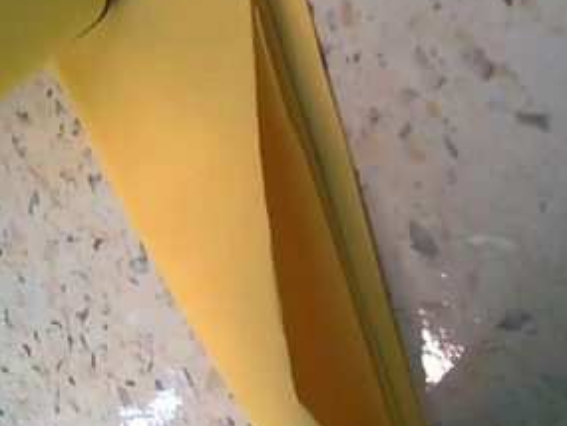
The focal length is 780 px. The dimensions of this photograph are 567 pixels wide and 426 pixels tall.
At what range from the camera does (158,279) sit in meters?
0.113

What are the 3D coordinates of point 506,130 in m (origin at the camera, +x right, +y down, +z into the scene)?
(0.021, -0.008, 0.074)

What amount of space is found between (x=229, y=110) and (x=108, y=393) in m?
0.057

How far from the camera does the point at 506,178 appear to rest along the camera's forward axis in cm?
7.5

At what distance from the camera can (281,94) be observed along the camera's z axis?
3.54 inches

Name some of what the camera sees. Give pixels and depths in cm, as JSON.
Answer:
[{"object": "paper", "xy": [195, 122], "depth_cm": 10.0}]

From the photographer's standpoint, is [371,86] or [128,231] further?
[128,231]

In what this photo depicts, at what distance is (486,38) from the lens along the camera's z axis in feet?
0.242

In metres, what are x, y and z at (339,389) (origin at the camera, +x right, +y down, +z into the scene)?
(0.007, 0.021, 0.092)

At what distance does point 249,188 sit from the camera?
9.6 cm

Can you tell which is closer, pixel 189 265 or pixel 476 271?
pixel 476 271

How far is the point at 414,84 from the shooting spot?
8.0 cm

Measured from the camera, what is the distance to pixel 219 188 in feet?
0.326

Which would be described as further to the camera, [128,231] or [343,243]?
[128,231]

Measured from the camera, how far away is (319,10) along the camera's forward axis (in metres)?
0.086

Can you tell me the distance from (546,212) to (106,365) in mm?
80

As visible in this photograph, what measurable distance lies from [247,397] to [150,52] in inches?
1.85
